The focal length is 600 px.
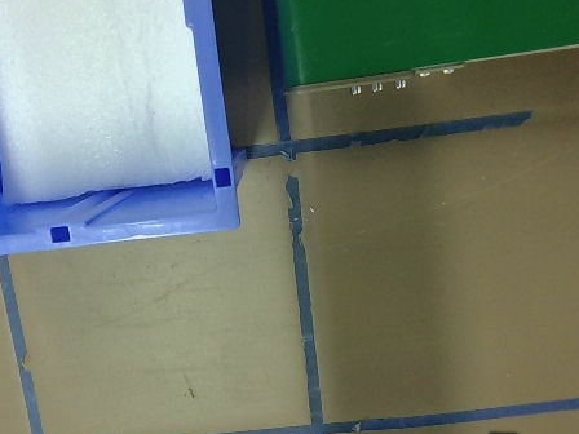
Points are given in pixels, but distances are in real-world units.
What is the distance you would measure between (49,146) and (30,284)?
0.128m

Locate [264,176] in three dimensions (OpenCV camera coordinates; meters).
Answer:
(-0.020, -0.031, 0.462)

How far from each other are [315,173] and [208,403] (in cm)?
21.3

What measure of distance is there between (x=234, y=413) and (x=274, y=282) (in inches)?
4.77

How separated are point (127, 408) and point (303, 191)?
9.34 inches

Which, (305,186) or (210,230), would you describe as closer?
(210,230)

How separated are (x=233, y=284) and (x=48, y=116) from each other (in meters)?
0.188

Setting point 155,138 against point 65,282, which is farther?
point 65,282

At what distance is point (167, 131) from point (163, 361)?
19.6cm

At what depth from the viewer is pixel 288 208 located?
468 mm

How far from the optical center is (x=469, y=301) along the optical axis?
486 mm

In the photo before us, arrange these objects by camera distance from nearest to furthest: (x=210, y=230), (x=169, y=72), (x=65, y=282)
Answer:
1. (x=210, y=230)
2. (x=169, y=72)
3. (x=65, y=282)

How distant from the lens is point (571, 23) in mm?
377

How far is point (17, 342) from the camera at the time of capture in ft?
1.588

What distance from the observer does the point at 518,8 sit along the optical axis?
1.228ft

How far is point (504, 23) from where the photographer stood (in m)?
0.376

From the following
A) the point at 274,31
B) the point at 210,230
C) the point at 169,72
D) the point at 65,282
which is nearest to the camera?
the point at 210,230

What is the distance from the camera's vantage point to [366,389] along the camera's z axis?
498mm

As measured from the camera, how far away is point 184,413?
499mm

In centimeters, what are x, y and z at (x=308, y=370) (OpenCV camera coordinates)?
(1.5, 12.7, 49.4)

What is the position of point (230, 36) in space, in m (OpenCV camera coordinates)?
(-0.043, -0.133, 0.442)

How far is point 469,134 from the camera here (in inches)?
18.12

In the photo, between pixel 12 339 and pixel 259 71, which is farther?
pixel 12 339
